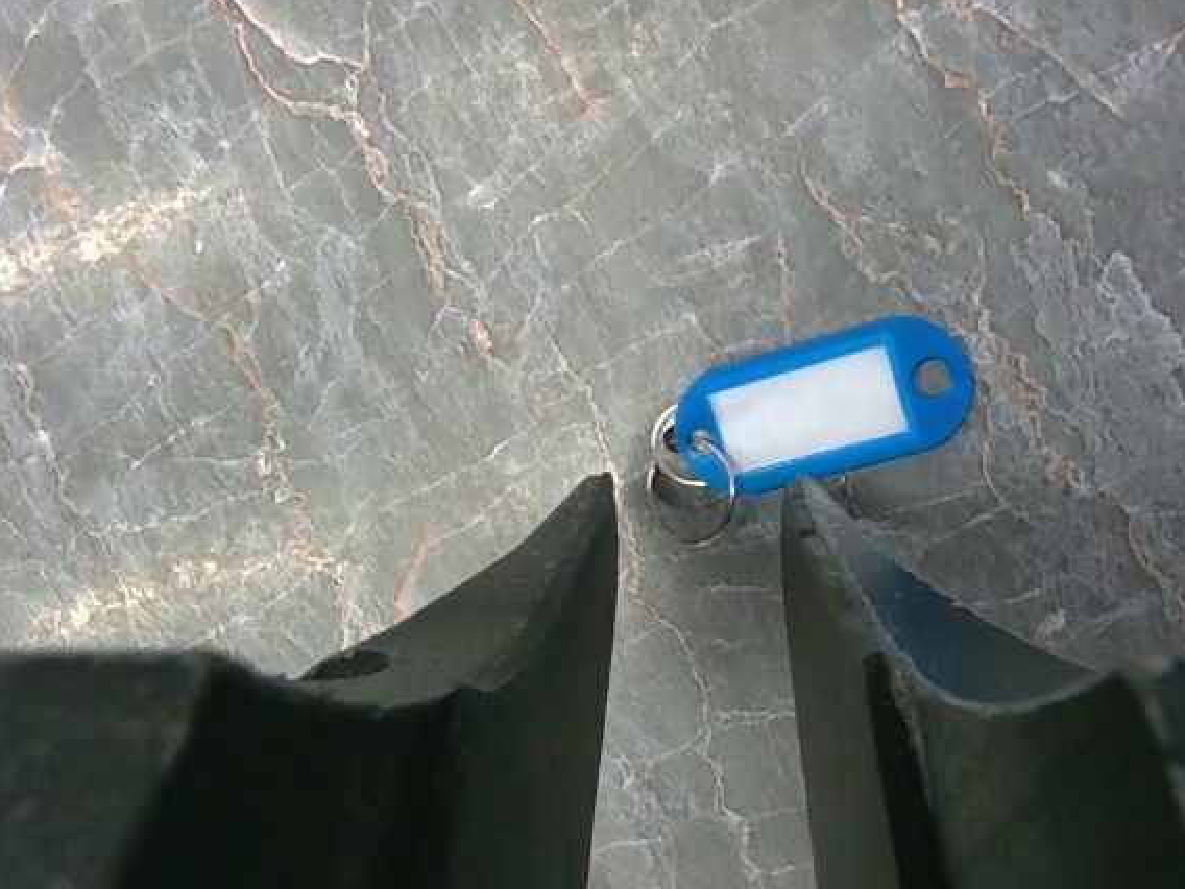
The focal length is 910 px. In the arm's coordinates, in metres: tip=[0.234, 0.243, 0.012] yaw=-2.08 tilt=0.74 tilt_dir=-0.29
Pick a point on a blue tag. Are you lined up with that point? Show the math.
Blue tag: at (850, 399)
Going straight down, the gripper lands at: (702, 485)
Gap right in the image ≈ 0.024 m
Gap up in the image ≈ 0.016 m
Image right, in the arm's axes = (cos(yaw), sin(yaw)) = (cos(-2.08), sin(-2.08)) = (-0.487, -0.873)
Image up, in the arm's axes = (-sin(yaw), cos(yaw)) = (0.873, -0.487)
Move = gap right · image right + gap up · image up = 0.024 · (-0.487, -0.873) + 0.016 · (0.873, -0.487) = (0.002, -0.029) m
Goal = tip + move = (0.234, 0.243) + (0.002, -0.029) = (0.236, 0.214) m
Distance to move = √(0.002² + (-0.029)²) = 0.029 m
Lined up (within 0.02 m)? 0.029 ≥ 0.02, so no
